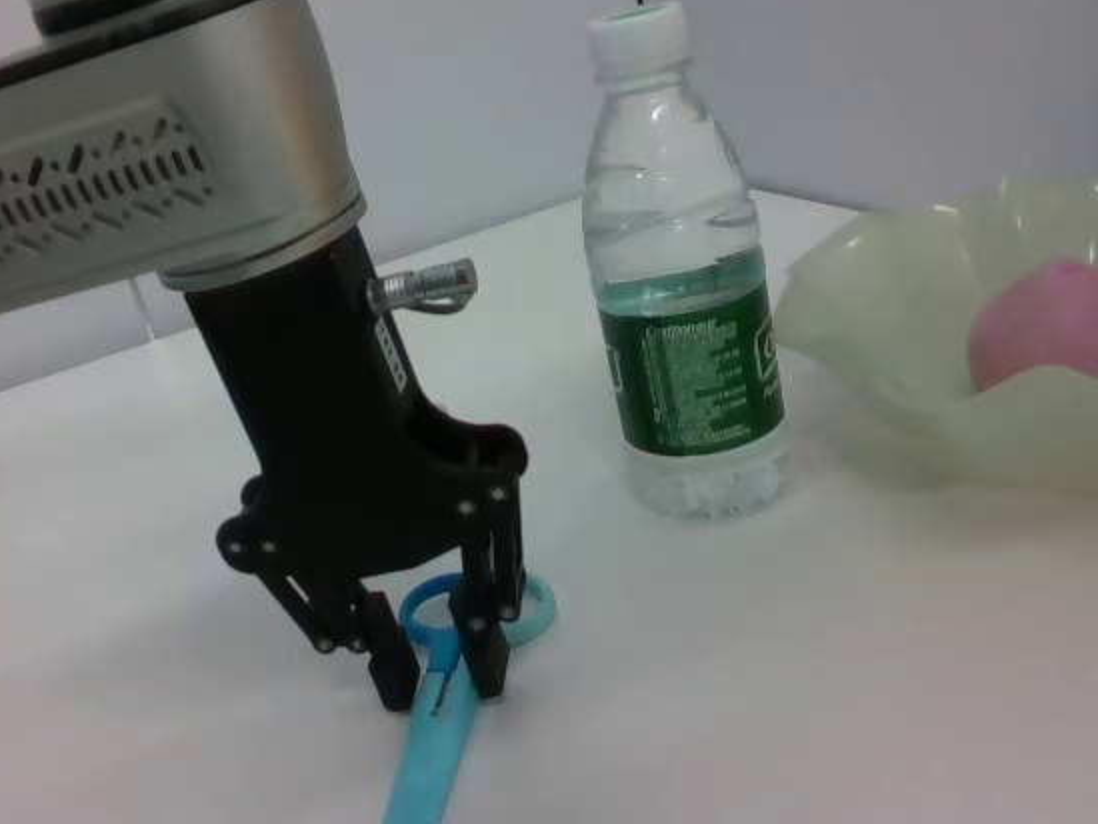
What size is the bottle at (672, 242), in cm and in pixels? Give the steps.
Actual size ≈ 17.8 cm
Edge pixels: (634, 10), (719, 517)
Apparent size = √((719 − 634)² + (517 − 10)²) = 514 px
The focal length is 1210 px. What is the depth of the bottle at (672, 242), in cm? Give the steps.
Distance from the camera = focal length × actual size / apparent size = 1210 × 17.8 / 514 = 41.9 cm
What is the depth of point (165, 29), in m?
0.246
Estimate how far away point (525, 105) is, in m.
0.882
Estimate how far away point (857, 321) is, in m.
0.486
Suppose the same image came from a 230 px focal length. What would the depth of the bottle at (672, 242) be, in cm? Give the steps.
Distance from the camera = focal length × actual size / apparent size = 230 × 17.8 / 514 = 8.0 cm
